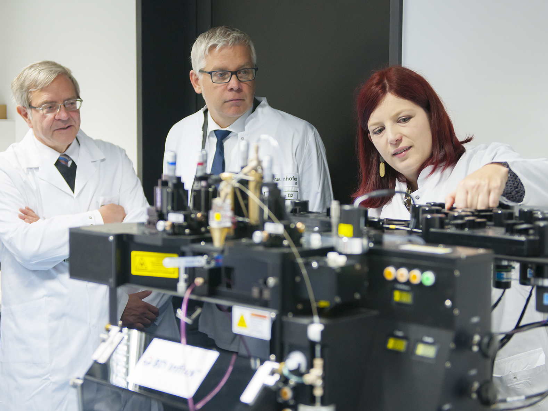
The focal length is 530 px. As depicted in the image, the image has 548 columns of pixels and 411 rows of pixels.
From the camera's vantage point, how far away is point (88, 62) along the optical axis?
149 inches

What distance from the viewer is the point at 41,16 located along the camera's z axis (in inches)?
166

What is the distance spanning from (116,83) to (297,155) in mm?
1854

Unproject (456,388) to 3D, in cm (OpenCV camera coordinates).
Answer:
(34, 34, 100)

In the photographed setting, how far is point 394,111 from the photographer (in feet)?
5.87

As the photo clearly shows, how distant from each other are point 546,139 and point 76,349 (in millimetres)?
1894

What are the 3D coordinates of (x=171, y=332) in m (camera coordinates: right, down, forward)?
(-0.44, 0.54, 2.27)

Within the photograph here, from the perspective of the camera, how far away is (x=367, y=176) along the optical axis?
2.02 meters

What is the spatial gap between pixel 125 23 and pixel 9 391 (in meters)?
2.36

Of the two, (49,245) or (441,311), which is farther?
(49,245)

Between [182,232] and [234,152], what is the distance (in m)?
1.14

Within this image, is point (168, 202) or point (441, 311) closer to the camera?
point (441, 311)

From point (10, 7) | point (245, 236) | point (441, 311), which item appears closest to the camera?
point (441, 311)

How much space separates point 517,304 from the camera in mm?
1627

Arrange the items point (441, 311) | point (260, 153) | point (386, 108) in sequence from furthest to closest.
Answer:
point (260, 153) > point (386, 108) > point (441, 311)

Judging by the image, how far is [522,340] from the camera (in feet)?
5.27

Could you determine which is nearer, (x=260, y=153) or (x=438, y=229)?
(x=438, y=229)

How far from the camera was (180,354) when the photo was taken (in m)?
1.24

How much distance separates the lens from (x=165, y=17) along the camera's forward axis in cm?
333

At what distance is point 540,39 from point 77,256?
171cm

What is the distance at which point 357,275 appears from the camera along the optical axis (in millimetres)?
1031

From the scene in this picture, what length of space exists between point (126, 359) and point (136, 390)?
12 centimetres

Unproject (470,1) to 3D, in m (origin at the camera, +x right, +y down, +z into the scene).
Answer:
(0.76, -0.79, 2.05)
